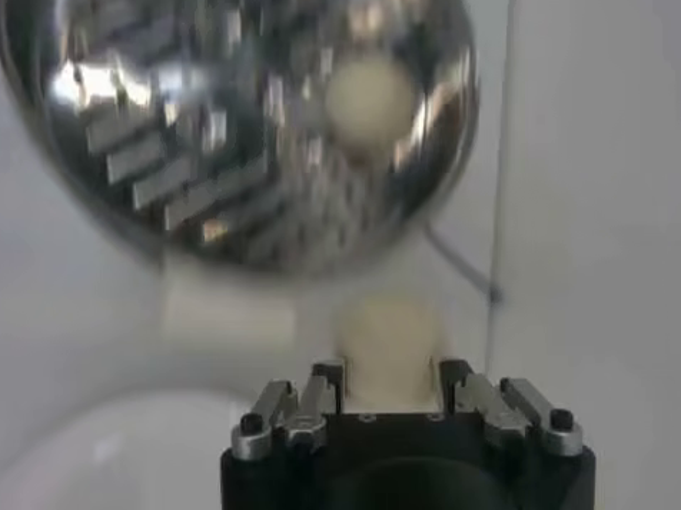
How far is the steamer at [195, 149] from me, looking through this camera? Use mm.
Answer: It's roughly 350 millimeters from the lens.
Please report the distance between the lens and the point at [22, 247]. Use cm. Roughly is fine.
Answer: About 43 centimeters from the camera.
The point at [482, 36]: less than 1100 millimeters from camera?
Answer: Yes.
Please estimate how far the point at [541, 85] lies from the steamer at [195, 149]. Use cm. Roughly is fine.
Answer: Close to 51 centimeters.
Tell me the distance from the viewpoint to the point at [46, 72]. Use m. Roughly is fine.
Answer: The point at [46, 72] sits about 0.30 meters away.
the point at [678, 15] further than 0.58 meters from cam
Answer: Yes.
